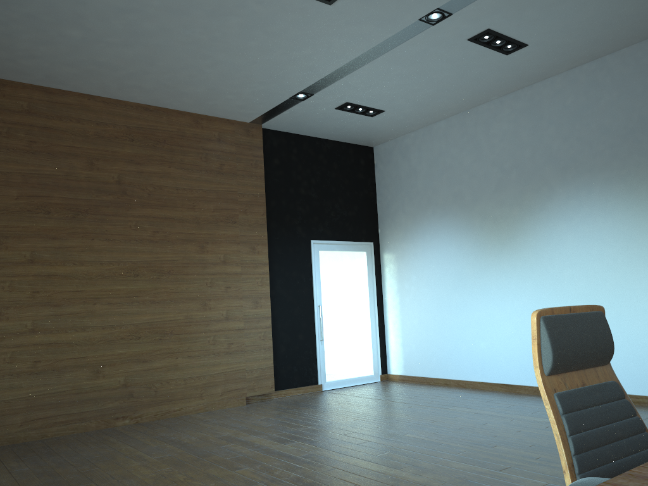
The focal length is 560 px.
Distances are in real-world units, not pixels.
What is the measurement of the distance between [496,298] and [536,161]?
5.77 ft

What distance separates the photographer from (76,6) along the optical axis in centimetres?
455

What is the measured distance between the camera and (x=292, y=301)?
25.6 feet

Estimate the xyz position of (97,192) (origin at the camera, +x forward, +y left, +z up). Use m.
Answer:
(6.27, 2.53, 0.86)

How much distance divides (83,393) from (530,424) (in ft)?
14.9

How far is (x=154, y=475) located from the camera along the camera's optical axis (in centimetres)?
415

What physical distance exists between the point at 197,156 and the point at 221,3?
2651 mm

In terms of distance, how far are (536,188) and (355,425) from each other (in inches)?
140

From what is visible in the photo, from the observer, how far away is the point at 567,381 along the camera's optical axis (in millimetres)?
1776

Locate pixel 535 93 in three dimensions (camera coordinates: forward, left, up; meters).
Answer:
(6.72, -2.53, 2.10)

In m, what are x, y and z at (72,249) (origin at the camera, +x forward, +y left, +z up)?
(6.06, 2.72, 0.22)

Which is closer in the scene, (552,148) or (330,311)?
(552,148)

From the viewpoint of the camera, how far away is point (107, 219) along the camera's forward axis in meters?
6.31

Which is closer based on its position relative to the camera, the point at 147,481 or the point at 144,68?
the point at 147,481

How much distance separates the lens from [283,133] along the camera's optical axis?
7983 mm

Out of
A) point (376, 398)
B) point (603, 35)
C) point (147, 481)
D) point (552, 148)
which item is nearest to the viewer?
point (147, 481)

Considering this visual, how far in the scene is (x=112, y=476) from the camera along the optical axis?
13.8 feet

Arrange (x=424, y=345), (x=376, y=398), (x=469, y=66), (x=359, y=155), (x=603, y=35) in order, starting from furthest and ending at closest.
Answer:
(x=359, y=155), (x=424, y=345), (x=376, y=398), (x=469, y=66), (x=603, y=35)

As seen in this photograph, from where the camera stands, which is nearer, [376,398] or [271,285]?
[376,398]

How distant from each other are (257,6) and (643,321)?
482 centimetres

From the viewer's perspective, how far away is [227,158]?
7294 mm

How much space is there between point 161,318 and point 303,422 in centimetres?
212

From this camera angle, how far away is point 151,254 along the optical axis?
658 centimetres
